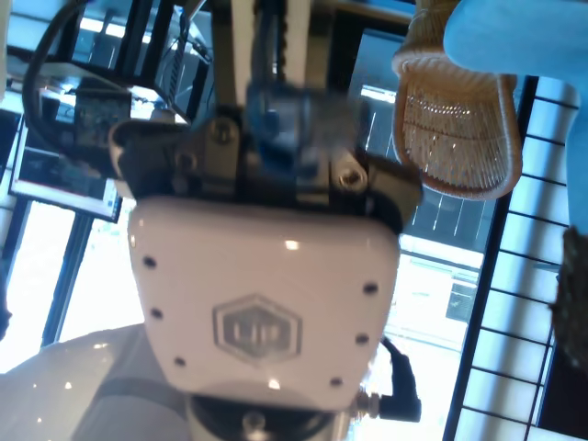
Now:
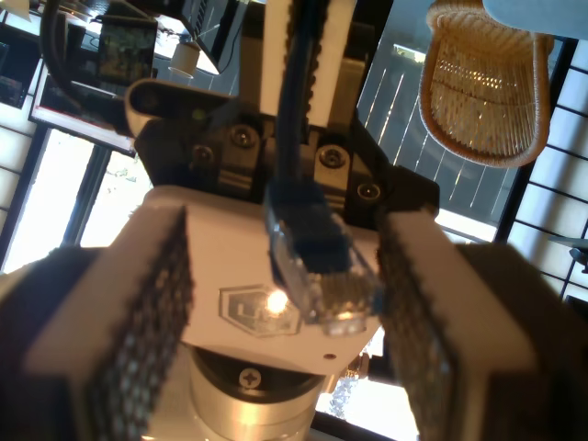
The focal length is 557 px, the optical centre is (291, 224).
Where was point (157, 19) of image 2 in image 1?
[131, 90]
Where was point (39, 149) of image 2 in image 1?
[21, 221]
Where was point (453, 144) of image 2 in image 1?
[430, 181]
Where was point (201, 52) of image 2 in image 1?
[177, 116]
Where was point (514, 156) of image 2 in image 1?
[491, 188]
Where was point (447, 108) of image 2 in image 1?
[421, 147]
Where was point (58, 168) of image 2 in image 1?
[41, 238]
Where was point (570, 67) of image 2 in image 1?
[535, 98]
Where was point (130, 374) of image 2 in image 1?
on the gripper
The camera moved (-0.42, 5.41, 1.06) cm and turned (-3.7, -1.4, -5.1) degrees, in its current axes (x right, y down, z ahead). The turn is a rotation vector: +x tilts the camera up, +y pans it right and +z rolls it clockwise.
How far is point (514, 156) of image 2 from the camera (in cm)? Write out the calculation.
In image 1: (491, 188)
Lens distortion: small
With the camera's turn undone = (491, 188) rotated by (3.7, 1.4, 5.1) degrees = (512, 170)
Parallax in y = 170 - 156 = 14 px
Pixels from centre = 170 - 224 = -54 px
Depth = (focal length * move down - pixels from centre * move ahead) / parallax = (557 * 5.41 - (-54) * 1.06) / 14 = (3013.37 - (-57.24)) / 14 = 3070.61 / 14 = 219.3 cm
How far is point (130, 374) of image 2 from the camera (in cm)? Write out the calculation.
In image 1: it moves with the camera, so can't triangulate
Depth: about 7.8 cm
